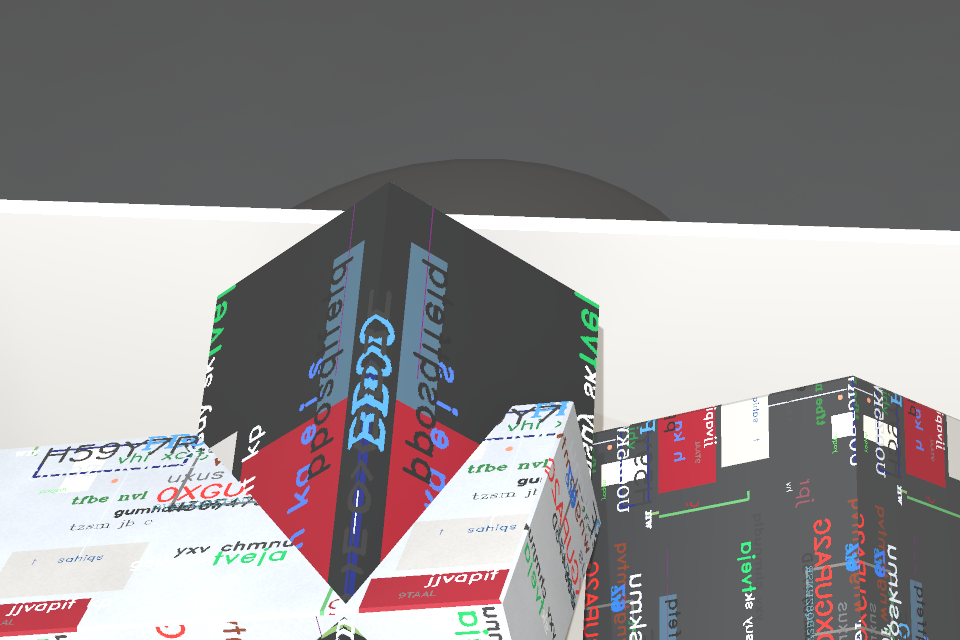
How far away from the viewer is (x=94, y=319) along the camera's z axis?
34.11 inches

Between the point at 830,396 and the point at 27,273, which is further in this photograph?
the point at 27,273

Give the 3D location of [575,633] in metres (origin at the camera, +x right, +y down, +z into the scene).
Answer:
(0.024, 0.078, 0.734)

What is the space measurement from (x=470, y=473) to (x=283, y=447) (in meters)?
0.048

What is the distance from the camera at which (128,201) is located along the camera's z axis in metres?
1.101

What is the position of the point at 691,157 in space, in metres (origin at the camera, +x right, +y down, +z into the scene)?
(0.078, -0.060, 1.094)

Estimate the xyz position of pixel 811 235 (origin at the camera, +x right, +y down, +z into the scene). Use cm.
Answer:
(9.1, -2.3, 80.8)

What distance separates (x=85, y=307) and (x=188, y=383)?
0.131ft

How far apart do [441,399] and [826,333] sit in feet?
0.473

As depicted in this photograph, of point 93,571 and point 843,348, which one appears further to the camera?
point 843,348

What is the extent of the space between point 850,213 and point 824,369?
0.234m

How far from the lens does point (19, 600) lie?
71.8cm

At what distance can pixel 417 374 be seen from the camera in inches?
28.87

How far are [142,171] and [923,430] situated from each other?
446 millimetres

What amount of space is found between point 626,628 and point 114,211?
198mm

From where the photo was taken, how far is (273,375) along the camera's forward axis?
75.8cm

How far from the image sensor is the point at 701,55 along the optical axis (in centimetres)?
113.7

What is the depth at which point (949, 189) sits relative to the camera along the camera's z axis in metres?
1.071

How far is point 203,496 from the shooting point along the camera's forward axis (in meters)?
0.745

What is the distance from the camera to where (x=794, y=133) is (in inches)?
43.30
